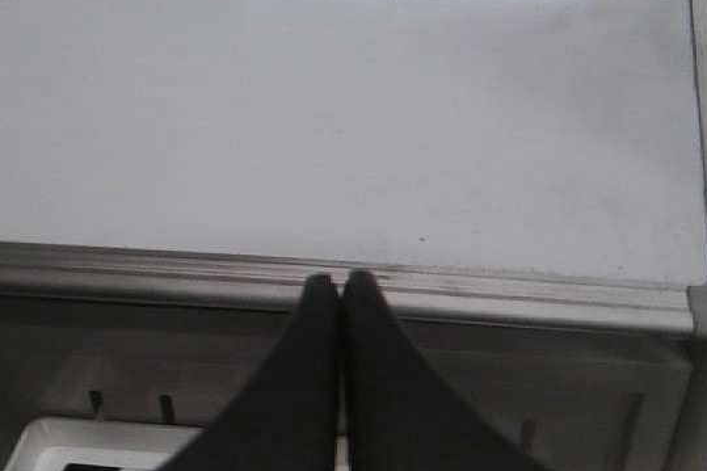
So is the whiteboard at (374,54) left of the fingers, or right of them?
right
Estimate how far from the lens the whiteboard is. Measure in cm. Number only.
28.9
From the hand camera, give the whiteboard's vertical offset from the gripper centerline. Measure in cm. Number only. Use signs: + is down.
-0.8
